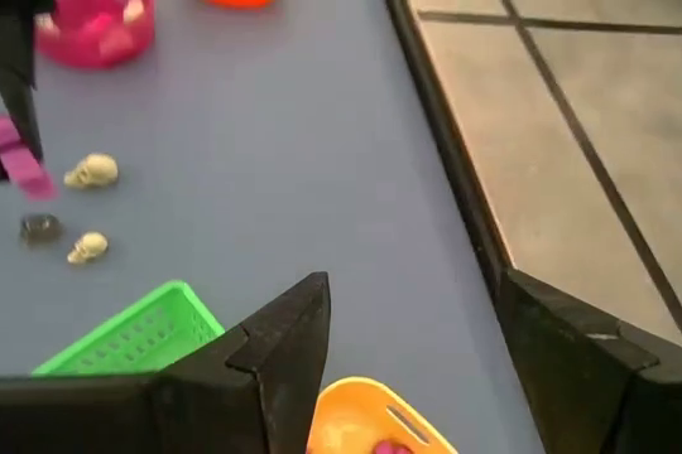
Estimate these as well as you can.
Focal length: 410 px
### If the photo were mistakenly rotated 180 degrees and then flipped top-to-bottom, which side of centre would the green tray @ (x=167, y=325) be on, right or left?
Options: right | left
right

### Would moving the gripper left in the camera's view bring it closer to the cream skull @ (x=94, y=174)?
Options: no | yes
yes

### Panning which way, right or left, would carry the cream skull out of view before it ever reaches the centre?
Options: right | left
right

